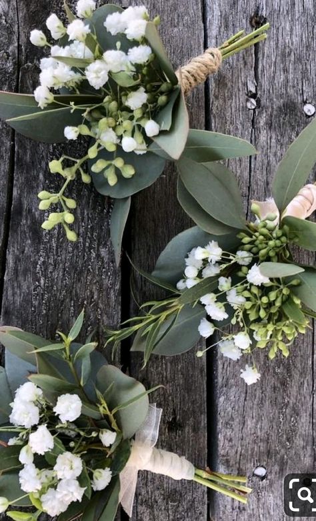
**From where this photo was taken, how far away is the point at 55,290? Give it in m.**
Roughly 0.37m.

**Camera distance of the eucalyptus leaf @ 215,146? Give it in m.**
0.33m, roughly.

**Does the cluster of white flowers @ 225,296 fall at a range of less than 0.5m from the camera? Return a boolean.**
true

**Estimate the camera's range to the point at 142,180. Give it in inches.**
Estimated at 14in.

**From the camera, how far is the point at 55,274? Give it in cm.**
Approximately 37cm.

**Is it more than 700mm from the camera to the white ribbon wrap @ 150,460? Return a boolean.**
false

